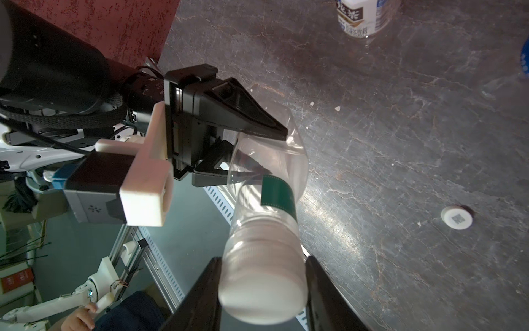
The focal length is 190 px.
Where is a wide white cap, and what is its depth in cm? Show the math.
Pixel: (263, 291)
Endpoints: (221, 272), (305, 272)
Span in pixels = 305 - 221 = 84 px
Real span ≈ 3.7 cm
Depth = focal length × real span / span in pixels = 190 × 3.7 / 84 = 8.4 cm
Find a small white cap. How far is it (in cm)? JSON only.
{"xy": [456, 216], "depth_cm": 26.6}
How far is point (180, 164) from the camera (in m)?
0.186
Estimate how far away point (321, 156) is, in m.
0.361
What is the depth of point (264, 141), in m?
0.159
